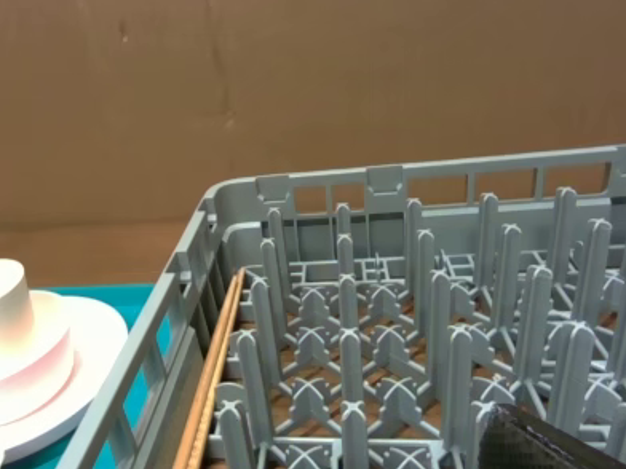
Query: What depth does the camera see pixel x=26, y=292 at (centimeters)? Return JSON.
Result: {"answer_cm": 33.6}
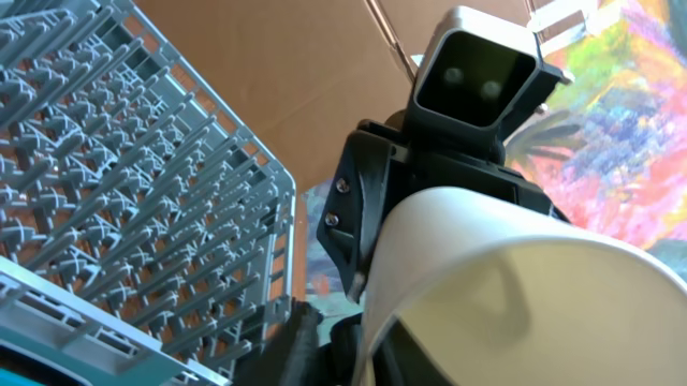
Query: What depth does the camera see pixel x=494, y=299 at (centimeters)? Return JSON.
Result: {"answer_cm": 12.7}
